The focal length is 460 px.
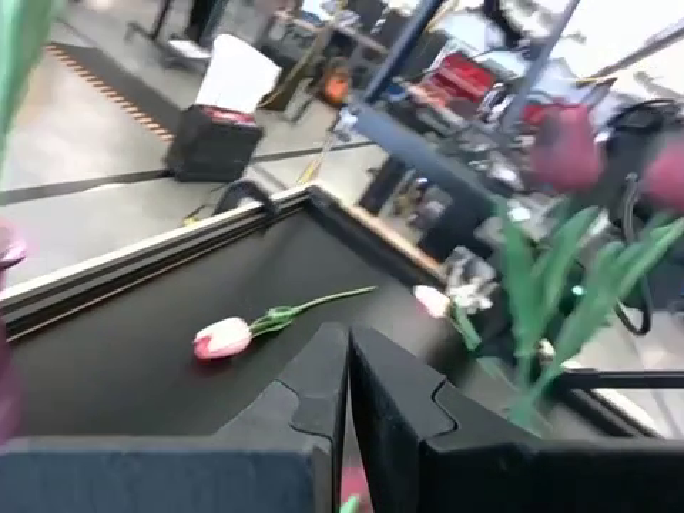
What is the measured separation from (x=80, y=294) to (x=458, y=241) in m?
0.902

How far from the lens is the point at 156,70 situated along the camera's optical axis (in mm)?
3604

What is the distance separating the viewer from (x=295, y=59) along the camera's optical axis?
4436 millimetres

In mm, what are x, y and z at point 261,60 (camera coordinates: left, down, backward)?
(521, -1254, -2925)

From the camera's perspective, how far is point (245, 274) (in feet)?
1.727

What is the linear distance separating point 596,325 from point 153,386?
0.297 m

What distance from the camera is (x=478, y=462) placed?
44 millimetres

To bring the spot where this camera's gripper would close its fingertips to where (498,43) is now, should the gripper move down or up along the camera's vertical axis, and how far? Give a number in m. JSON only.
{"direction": "up", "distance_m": 0.598}

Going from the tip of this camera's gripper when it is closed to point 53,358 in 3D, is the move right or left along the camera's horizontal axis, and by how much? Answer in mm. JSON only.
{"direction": "left", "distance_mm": 205}

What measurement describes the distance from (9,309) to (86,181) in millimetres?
1940

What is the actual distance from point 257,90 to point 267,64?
0.567ft

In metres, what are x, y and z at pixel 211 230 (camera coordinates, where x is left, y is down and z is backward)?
(0.156, -0.031, -0.538)

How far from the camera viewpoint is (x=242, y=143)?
2.570 metres

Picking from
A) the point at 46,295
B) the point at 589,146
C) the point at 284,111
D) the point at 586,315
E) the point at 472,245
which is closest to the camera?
the point at 589,146

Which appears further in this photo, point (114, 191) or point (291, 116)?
point (291, 116)

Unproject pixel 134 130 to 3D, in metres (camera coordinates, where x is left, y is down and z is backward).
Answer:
(1.219, -0.740, -2.617)

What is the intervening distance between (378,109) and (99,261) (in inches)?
34.43

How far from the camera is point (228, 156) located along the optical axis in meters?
2.553

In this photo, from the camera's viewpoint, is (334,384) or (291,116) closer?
(334,384)

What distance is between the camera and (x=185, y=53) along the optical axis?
4.029m

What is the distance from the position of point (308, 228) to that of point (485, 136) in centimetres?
74.1

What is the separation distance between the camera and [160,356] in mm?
363

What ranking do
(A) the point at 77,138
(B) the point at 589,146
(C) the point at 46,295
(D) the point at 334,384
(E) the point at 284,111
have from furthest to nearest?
(E) the point at 284,111 → (A) the point at 77,138 → (C) the point at 46,295 → (B) the point at 589,146 → (D) the point at 334,384

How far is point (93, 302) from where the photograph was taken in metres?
0.367

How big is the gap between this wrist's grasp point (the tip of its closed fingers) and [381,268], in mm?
647

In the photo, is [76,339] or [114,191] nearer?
[76,339]

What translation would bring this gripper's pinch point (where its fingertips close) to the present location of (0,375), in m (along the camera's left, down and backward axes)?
(0.169, 0.038, -0.102)
